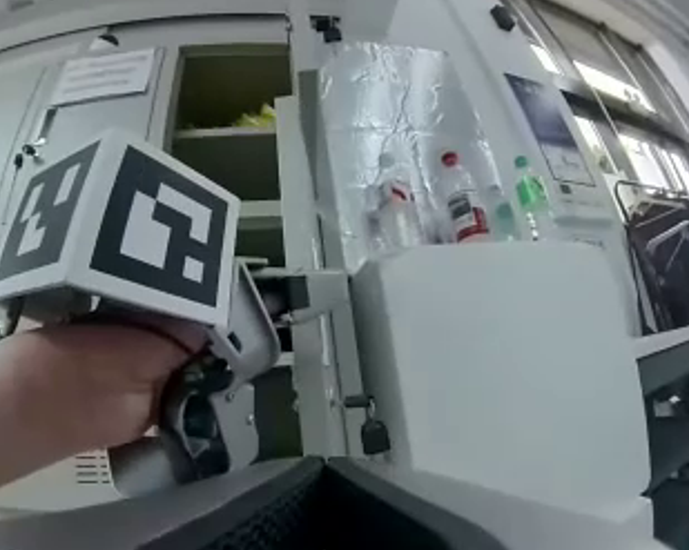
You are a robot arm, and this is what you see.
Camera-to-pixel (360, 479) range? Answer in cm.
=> About 9.0 cm
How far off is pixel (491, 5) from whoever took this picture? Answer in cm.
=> About 196.0 cm
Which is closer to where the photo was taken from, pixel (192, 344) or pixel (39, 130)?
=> Pixel (192, 344)
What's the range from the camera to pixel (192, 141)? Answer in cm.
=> About 61.3 cm
